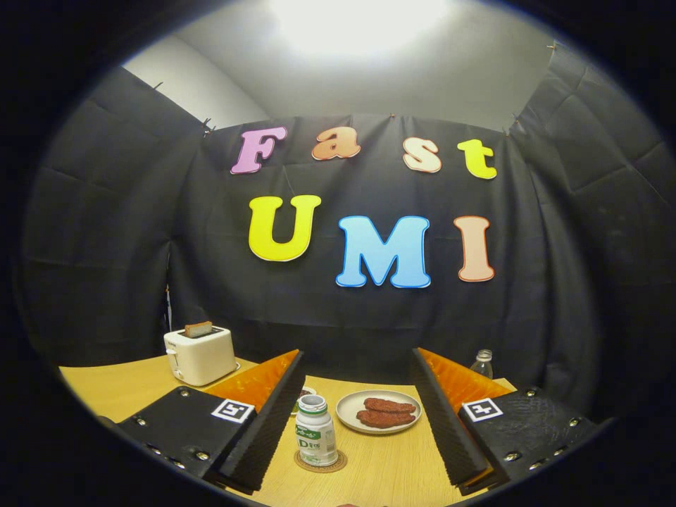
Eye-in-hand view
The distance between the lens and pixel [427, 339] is 71.1 centimetres.
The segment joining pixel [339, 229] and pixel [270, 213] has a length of 29.4 centimetres.
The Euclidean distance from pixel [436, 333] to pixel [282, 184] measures 89.3 centimetres.
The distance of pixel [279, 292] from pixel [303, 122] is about 92.0 centimetres.
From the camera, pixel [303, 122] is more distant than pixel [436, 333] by 26.1 centimetres.
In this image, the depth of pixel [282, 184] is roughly 90.9 centimetres.
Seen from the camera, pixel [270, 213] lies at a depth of 88.6 centimetres.
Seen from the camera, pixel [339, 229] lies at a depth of 83.2 centimetres.
